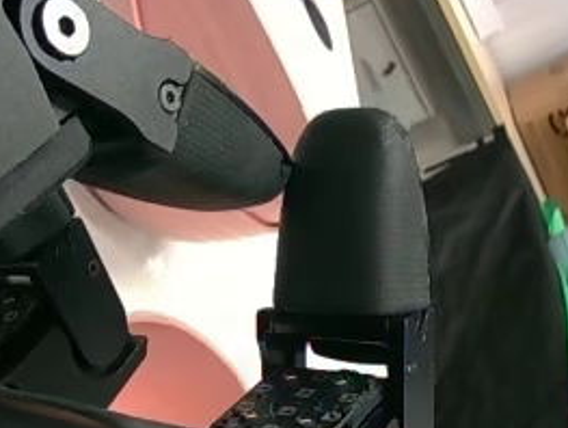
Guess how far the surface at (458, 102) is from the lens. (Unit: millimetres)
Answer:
~1955 mm
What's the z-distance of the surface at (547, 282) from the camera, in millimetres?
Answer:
~982 mm
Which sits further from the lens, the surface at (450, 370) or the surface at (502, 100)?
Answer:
the surface at (502, 100)
